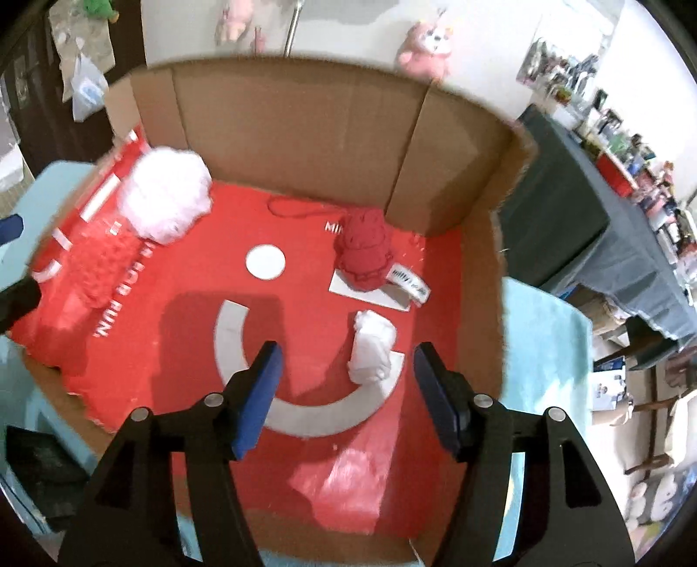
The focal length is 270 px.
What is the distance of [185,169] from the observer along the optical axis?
0.182m

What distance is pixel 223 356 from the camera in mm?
165

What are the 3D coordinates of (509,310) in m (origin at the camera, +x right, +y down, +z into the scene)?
(0.158, 0.031, 0.225)

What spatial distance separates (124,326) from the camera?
15.9 cm

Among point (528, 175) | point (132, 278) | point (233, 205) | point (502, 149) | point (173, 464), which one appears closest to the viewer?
point (173, 464)

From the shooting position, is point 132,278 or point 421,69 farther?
point 421,69

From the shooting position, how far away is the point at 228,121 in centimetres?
18.5

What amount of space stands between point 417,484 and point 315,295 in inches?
6.04

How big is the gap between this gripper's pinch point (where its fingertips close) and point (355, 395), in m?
0.057

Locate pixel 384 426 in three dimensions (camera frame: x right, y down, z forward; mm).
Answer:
(25, 99, 159)

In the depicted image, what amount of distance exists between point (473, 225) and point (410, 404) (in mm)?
142

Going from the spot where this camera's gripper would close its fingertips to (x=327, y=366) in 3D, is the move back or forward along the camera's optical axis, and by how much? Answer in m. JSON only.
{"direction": "forward", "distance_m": 0.047}

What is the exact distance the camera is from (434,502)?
108mm

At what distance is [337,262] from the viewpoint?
220mm

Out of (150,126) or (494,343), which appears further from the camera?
(150,126)

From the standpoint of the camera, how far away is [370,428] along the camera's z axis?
6.20 inches

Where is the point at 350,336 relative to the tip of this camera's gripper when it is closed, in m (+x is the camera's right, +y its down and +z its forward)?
(0.002, 0.005, 0.061)

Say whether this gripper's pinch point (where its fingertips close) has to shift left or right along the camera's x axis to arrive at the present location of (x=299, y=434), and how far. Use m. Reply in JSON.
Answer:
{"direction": "left", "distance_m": 0.031}

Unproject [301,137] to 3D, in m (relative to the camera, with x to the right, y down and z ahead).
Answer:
(-0.035, -0.111, 0.190)

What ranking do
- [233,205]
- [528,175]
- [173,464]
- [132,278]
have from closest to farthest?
[173,464] < [132,278] < [233,205] < [528,175]

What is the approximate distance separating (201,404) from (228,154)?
0.736 feet

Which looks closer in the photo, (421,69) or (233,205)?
(233,205)

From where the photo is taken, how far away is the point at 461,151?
165 millimetres

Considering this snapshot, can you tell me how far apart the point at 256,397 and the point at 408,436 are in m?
0.121

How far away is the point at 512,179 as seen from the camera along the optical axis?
14.5cm

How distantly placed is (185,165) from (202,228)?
0.059m

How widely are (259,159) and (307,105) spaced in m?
0.074
